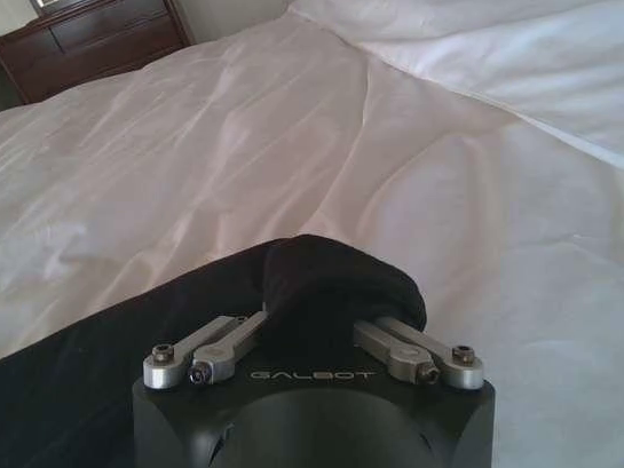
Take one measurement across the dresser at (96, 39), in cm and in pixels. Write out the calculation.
Physical span ≈ 113.2 cm
Edge pixels: (7, 75), (175, 9)
Span in pixels = √((175 − 7)² + (75 − 9)²) = 180 px
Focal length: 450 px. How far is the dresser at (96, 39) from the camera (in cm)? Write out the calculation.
Distance = focal length × physical span / span in pixels = 450 × 113.2 / 180 = 283.0 cm
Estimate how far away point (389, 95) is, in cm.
55.0
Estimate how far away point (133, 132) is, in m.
0.769
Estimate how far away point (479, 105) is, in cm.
46.0
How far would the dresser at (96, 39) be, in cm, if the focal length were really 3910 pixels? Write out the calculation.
Distance = focal length × physical span / span in pixels = 3910 × 113.2 / 180 = 2459.0 cm
